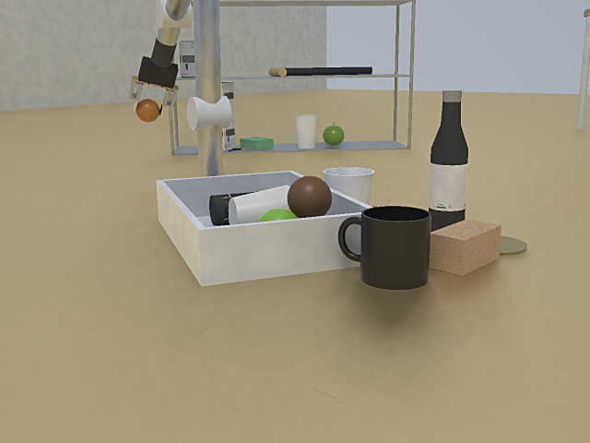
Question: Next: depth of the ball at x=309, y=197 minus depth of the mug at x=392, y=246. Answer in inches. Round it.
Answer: 5

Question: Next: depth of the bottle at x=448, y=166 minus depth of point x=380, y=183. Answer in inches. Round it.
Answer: -19

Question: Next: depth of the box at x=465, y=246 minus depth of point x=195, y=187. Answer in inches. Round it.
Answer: -13

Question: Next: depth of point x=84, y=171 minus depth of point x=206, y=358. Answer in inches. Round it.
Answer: 43

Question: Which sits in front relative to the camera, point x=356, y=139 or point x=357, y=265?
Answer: point x=357, y=265

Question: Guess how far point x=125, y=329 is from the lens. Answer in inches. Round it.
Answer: 28

